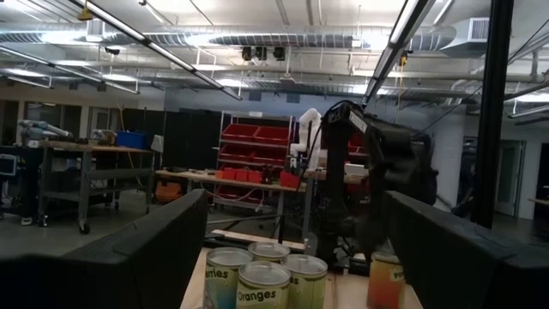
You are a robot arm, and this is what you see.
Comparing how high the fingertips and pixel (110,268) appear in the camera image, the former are higher.
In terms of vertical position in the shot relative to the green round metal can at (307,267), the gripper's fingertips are further up.
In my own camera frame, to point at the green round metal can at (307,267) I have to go down.
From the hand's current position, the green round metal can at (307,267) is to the right.
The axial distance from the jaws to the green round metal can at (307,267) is 8 in.
